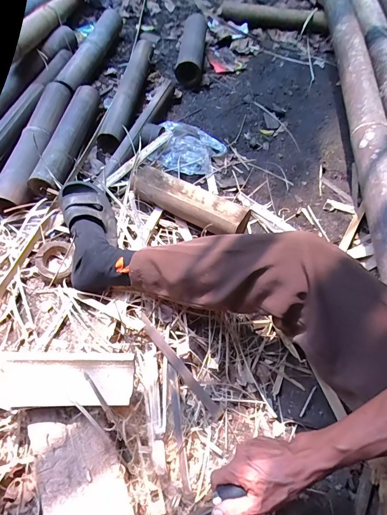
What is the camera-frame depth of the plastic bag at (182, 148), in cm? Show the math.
Edge pixels: (161, 125), (226, 151)
Actual size across the view: about 20.0 cm
Apparent size = sqrt((226 - 161)^2 + (151 - 125)^2) = 70 px
Focal length: about 310 px
Depth = focal length * actual size / apparent size = 310 * 20.0 / 70 = 88.6 cm
